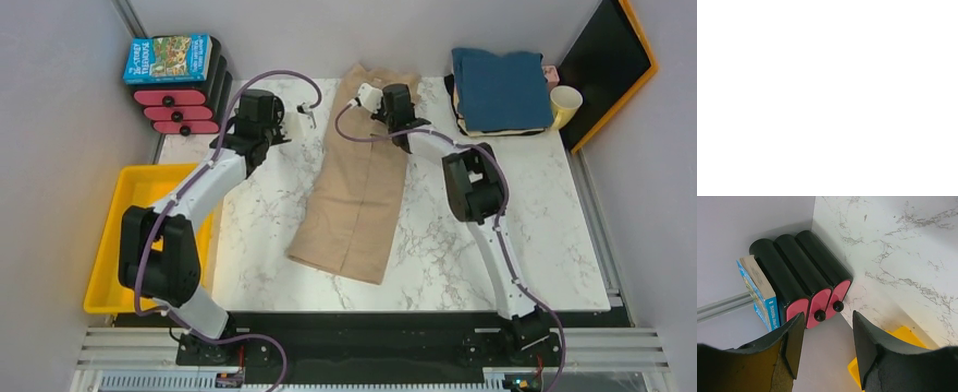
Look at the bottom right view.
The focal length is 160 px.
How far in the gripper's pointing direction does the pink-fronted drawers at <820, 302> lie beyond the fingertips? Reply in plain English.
Estimated 15 centimeters.
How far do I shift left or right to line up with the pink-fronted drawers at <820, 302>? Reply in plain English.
2 centimeters left, roughly.
